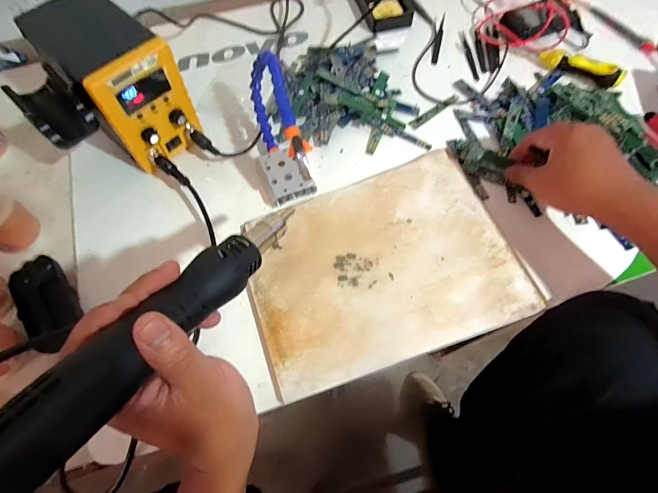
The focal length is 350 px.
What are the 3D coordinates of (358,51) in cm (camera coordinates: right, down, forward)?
(4.6, -29.9, 55.8)

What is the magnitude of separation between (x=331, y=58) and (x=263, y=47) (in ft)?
0.41

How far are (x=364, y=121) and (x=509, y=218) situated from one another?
0.749ft

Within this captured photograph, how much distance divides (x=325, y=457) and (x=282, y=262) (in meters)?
0.74

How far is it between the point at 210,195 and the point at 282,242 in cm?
12.1

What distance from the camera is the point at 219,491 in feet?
0.75

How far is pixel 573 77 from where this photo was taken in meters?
0.53

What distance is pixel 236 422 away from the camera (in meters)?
0.22

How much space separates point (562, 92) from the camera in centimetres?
49.3

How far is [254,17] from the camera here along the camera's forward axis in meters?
0.60

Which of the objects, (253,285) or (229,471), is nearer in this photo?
(229,471)

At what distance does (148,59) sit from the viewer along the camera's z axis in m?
0.37

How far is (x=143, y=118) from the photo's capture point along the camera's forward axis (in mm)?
398

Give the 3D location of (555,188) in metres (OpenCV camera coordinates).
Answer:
(0.240, -0.060, 0.382)

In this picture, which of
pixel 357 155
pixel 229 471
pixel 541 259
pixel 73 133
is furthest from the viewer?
pixel 357 155

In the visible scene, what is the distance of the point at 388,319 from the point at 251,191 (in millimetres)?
234

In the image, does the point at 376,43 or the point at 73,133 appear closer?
the point at 73,133

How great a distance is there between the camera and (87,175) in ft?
1.50

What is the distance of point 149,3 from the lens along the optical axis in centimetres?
63.9

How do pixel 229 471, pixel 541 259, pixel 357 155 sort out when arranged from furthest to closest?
pixel 357 155
pixel 541 259
pixel 229 471

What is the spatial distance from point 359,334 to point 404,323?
1.92 inches

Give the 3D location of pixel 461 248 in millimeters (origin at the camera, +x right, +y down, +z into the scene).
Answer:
(153, 4, 411)

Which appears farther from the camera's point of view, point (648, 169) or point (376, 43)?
point (376, 43)
